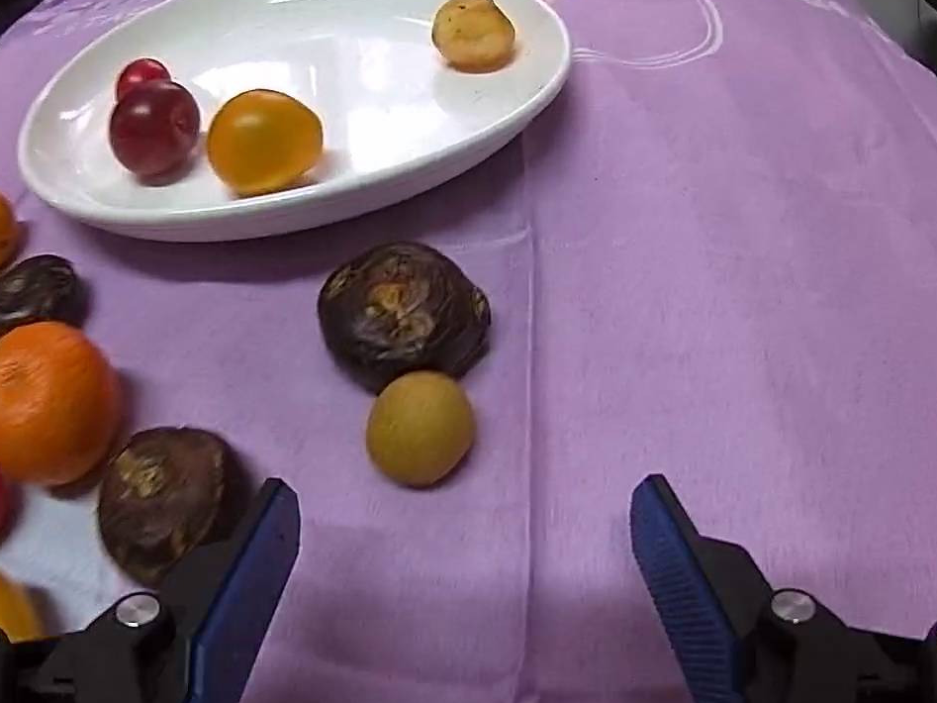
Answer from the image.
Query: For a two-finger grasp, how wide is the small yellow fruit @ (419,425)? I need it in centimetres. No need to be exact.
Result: Something like 3 cm.
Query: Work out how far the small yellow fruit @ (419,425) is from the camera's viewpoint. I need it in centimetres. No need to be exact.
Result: I'd say 14 cm.
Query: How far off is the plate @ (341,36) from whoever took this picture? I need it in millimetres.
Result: Estimated at 301 mm.
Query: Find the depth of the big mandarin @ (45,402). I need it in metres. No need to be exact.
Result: The camera is 0.13 m from the big mandarin @ (45,402).
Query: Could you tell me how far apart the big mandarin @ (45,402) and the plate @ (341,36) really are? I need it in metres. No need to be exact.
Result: Somewhere around 0.25 m.
